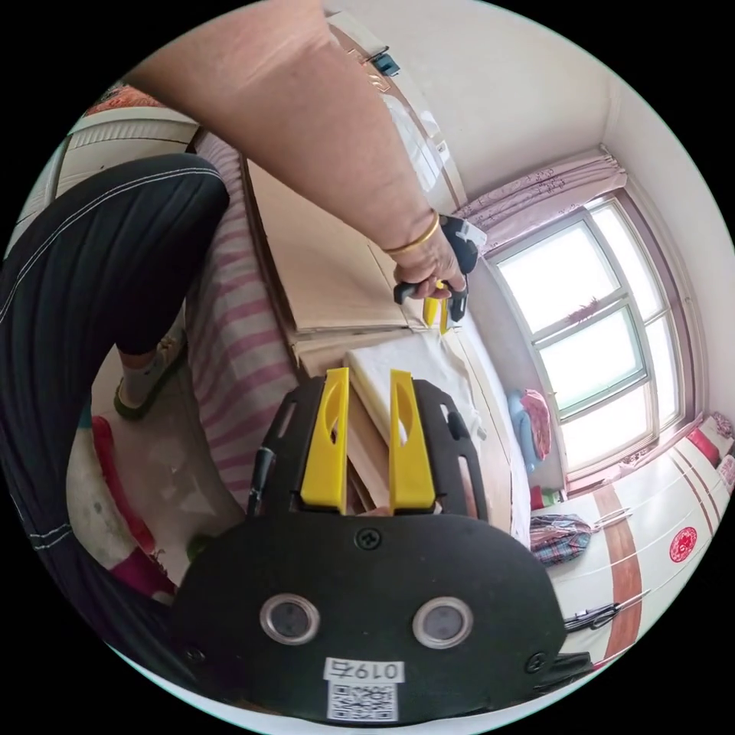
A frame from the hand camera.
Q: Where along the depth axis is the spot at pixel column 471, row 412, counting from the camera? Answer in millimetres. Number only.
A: 435
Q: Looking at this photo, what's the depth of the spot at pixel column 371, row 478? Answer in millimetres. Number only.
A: 213
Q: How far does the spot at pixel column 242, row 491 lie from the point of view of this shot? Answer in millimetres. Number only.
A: 303
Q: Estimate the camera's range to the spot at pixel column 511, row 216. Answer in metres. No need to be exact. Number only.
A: 1.68
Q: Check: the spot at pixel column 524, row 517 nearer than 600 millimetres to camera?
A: No.
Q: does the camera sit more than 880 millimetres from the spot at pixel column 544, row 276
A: Yes.
